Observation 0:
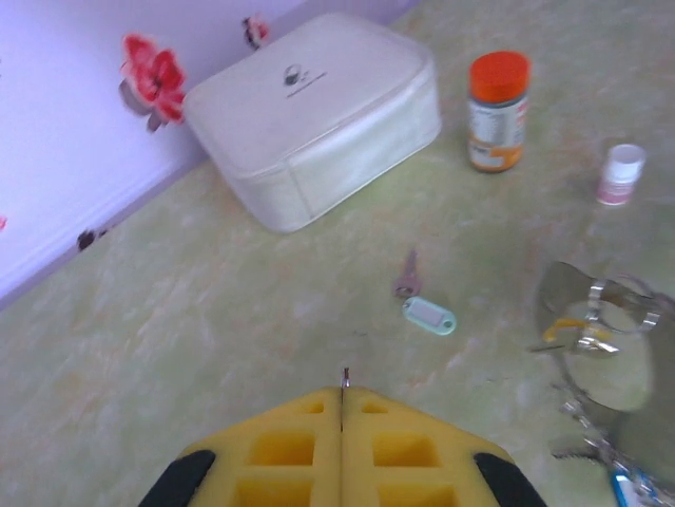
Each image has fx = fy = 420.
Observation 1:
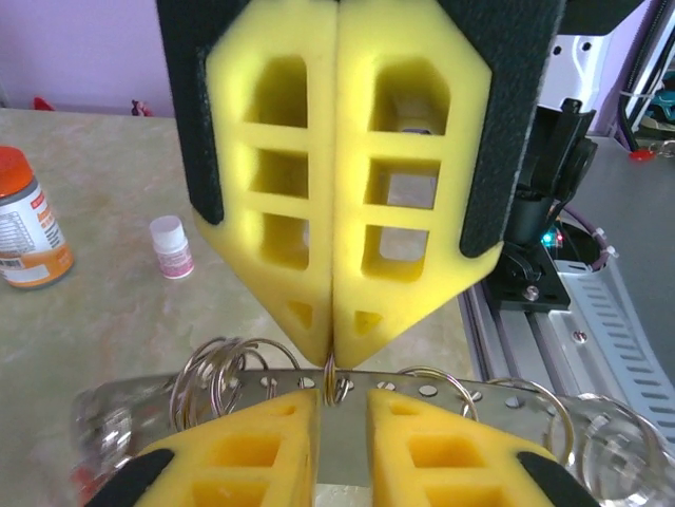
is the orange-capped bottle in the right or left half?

left

